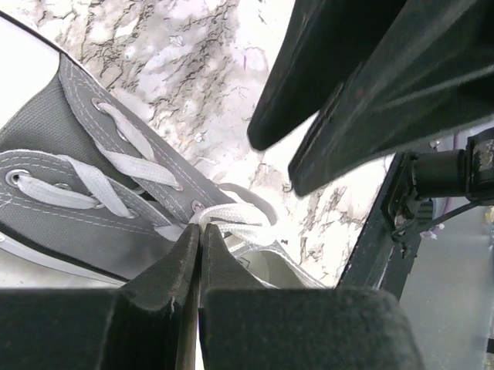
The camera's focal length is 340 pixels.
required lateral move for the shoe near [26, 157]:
left
